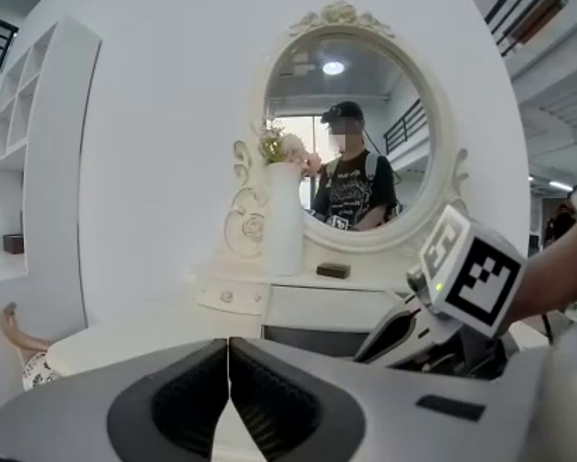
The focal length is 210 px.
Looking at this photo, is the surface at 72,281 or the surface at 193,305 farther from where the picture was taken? The surface at 72,281
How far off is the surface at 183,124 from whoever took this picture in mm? Approx. 546 mm
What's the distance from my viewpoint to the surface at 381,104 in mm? Approx. 540 mm
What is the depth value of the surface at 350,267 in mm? Approx. 500 mm
